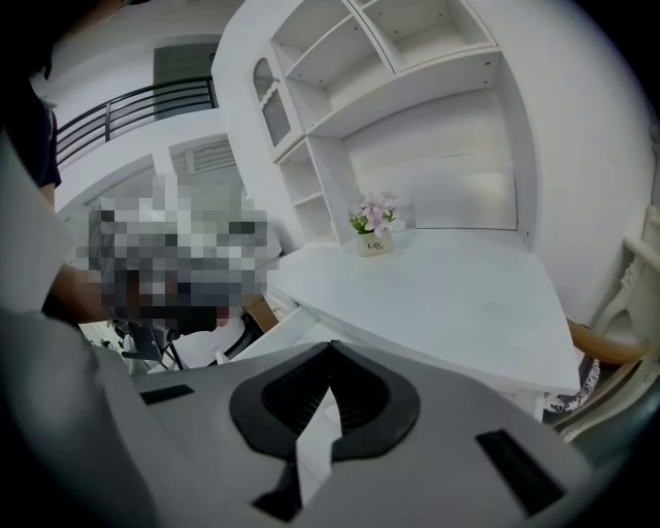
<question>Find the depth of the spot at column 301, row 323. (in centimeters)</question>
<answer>44.3 centimeters</answer>
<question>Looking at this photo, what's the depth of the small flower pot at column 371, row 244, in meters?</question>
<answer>0.483 meters</answer>
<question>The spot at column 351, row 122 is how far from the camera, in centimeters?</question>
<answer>49.5 centimeters</answer>
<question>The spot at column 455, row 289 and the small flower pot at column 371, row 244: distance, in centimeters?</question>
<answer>27.7 centimeters</answer>
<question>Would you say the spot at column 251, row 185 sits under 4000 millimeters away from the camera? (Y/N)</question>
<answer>Y</answer>
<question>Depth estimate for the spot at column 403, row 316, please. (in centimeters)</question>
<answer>24.8 centimeters</answer>
